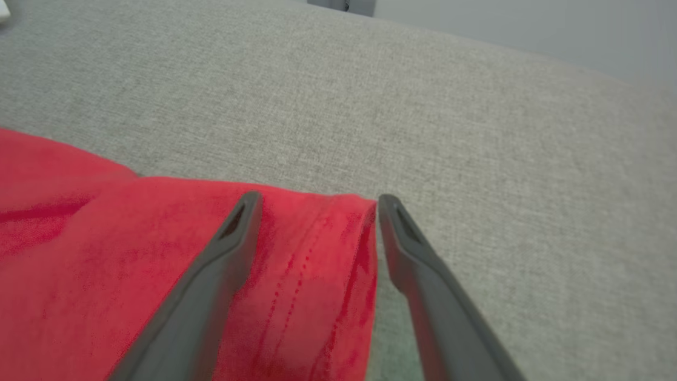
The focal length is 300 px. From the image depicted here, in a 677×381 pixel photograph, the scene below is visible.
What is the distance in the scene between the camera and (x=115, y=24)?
6.82 inches

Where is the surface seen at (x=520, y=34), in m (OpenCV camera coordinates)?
(0.263, -0.226, 0.430)

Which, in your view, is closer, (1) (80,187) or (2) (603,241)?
(1) (80,187)

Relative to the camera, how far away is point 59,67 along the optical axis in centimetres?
14.8

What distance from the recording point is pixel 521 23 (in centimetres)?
41.8

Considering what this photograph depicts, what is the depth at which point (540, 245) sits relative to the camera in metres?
0.123

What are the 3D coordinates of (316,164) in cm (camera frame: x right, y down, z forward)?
(-1.0, -1.1, 13.0)

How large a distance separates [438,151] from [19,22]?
0.901 ft

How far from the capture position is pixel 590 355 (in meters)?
0.105

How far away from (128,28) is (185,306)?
0.635 feet

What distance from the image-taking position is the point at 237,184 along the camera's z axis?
113 mm

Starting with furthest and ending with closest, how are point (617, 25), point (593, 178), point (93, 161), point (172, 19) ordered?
point (617, 25), point (172, 19), point (593, 178), point (93, 161)

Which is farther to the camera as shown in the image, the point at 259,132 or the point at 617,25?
the point at 617,25

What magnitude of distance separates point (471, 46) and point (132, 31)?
8.61 inches

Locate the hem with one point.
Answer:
(323, 261)

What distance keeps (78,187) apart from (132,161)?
2.3cm

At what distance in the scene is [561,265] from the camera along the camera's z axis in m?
0.120

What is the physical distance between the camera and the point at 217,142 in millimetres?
131
